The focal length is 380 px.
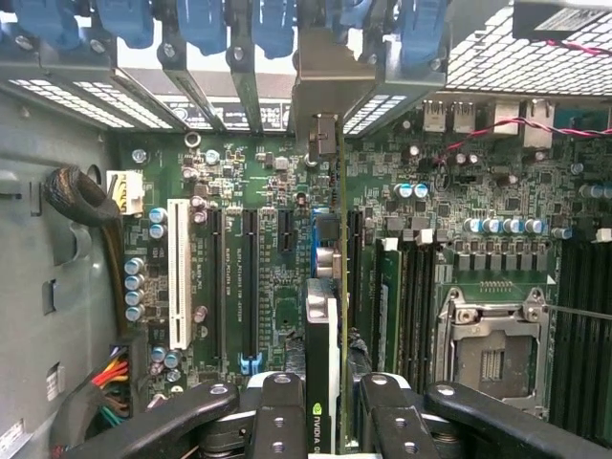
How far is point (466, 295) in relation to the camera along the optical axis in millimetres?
240

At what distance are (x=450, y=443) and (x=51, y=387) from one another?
165 mm

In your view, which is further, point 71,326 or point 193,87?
point 71,326

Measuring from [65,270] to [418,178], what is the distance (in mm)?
197

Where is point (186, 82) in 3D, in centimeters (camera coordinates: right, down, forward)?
(-4.0, -5.1, 12.7)

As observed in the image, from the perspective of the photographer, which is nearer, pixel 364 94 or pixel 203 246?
pixel 364 94

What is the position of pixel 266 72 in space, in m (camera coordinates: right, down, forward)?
(-0.012, -0.050, 0.116)

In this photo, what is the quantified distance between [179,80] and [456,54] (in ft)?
0.344

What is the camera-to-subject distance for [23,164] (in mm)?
144

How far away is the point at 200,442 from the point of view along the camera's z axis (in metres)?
0.091

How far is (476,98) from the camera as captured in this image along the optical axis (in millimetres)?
201

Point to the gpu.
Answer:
(322, 316)

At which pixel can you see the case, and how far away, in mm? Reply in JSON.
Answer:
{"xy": [48, 220], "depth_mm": 161}

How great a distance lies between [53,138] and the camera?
0.532 feet

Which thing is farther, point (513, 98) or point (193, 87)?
point (513, 98)

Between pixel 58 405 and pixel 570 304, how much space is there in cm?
29.7

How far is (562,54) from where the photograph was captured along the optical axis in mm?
143

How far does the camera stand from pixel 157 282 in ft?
0.734

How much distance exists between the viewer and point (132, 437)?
78 millimetres

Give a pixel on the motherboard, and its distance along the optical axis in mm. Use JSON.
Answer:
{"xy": [277, 258], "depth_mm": 229}
